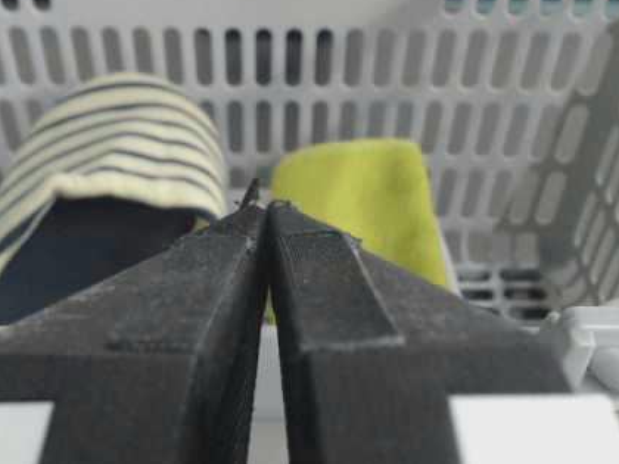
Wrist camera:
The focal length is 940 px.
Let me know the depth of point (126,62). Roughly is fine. 48 cm
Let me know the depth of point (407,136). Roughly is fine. 52 cm
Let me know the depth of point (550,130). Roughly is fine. 52 cm
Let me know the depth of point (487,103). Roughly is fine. 50 cm
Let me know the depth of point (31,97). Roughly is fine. 48 cm
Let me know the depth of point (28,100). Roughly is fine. 48 cm
